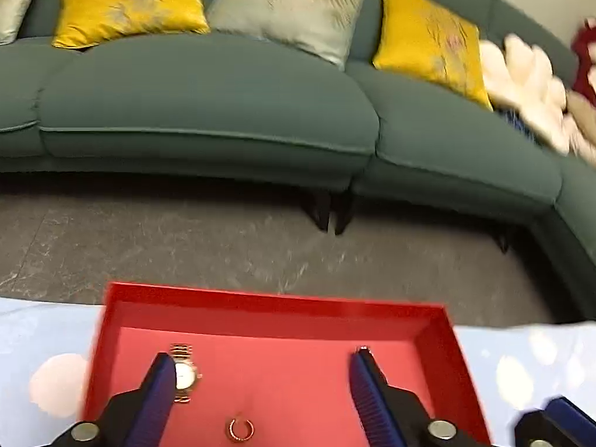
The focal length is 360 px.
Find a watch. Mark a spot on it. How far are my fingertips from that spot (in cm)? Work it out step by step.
Where the fingertips would meet: pixel (264, 364), depth ~ 13.1 cm
Watch: pixel (186, 372), depth ~ 21.2 cm
Ahead = object depth - fingertip depth = 21.2 - 13.1 = 8.1 cm
Right of the fingertips ~ -4.8 cm
Down from the fingertips ~ 2.7 cm
Distance = sqrt(ahead**2 + right**2 + down**2) = sqrt(8.1**2 + (-4.8)**2 + 2.7**2) = 9.8 cm
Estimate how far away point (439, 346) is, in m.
0.25
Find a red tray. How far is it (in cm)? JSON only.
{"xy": [270, 358], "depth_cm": 24.8}
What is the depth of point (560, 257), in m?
0.83
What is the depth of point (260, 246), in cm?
88.7
